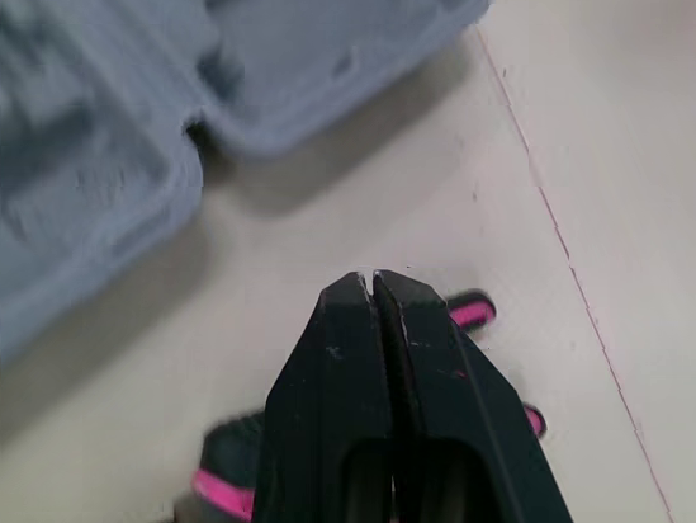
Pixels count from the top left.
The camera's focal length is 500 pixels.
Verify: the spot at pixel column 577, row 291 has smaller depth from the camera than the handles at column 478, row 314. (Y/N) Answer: N
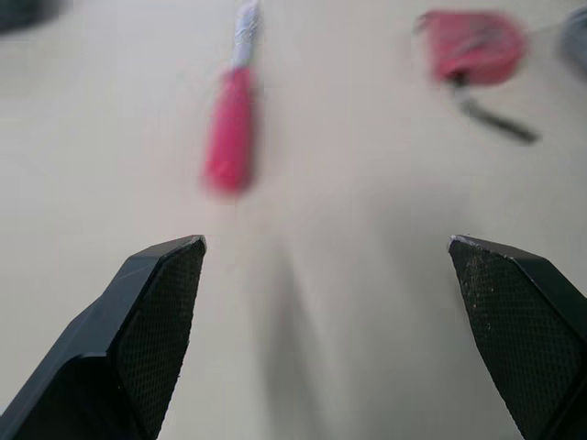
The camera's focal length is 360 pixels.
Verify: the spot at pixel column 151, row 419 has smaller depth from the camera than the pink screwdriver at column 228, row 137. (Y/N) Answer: Y
